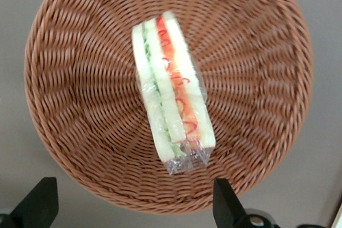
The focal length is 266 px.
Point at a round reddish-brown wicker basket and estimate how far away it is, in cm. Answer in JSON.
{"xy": [72, 101], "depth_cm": 31.6}
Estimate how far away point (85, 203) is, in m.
0.361
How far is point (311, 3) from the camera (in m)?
0.300
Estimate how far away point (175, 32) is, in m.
0.254
